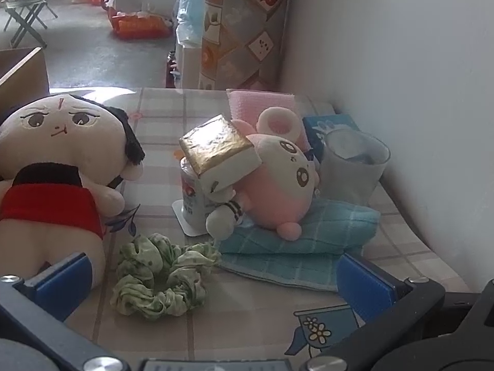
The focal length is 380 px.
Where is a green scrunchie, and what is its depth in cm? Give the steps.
Location: (162, 276)
Edge pixels: (116, 270), (205, 286)
Span in pixels = √((205 - 116)² + (286 - 270)²) = 90 px
Actual span ≈ 7.0 cm
Depth = focal length · actual span / span in pixels = 380 · 7.0 / 90 = 29.6 cm
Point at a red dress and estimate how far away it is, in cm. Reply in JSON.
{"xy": [49, 189], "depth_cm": 29.7}
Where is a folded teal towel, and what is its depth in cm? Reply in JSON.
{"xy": [300, 235], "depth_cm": 33.5}
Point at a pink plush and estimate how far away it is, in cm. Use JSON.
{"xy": [275, 189], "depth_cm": 33.7}
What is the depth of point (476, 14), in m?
0.302
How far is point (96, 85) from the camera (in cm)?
167.9
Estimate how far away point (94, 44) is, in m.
2.197
